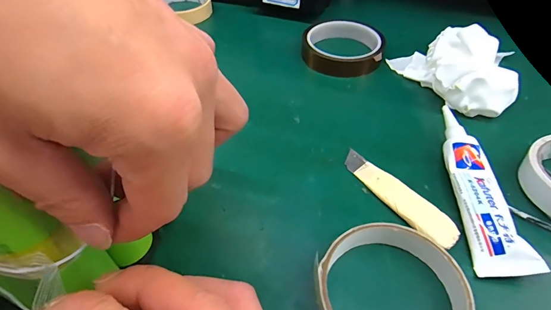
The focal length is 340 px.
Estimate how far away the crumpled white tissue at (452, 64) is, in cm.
33.4
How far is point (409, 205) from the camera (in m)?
0.252
